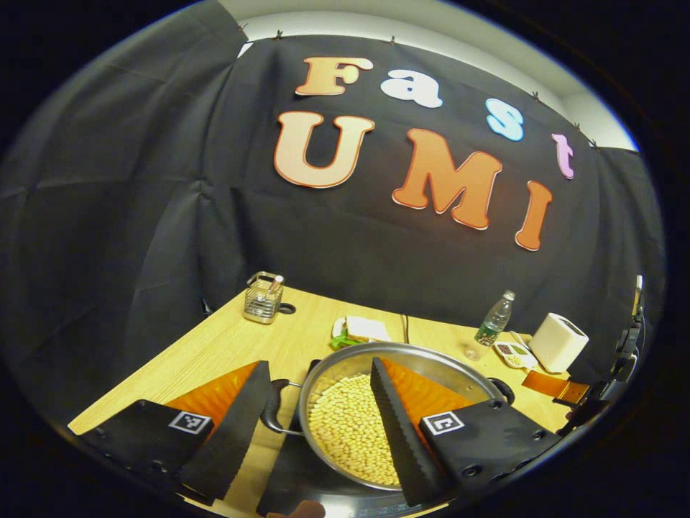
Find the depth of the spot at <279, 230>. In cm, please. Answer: 80.4 centimeters
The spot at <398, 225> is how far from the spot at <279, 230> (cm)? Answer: 42.1 centimeters
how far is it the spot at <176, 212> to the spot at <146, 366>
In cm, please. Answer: 58.1 centimeters
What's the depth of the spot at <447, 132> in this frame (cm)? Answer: 67.3 centimeters
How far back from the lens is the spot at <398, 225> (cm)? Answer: 76.3 centimeters
